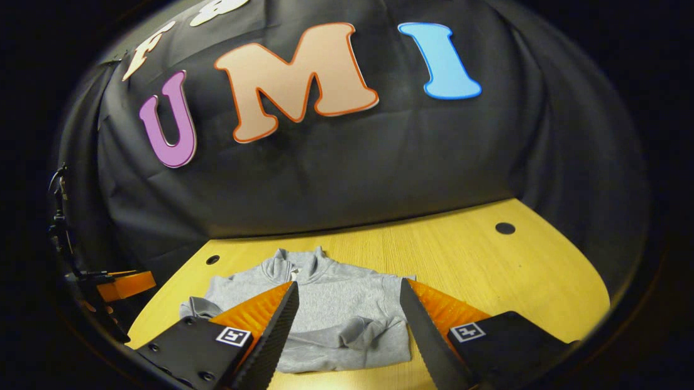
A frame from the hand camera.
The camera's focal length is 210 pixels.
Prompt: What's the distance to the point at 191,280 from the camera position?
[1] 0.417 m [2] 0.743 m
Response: 1

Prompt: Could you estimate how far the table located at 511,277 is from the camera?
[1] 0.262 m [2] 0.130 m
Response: 1

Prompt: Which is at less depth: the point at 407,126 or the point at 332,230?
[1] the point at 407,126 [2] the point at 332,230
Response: 1

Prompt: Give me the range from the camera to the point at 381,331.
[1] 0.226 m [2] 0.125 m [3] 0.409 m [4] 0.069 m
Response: 1

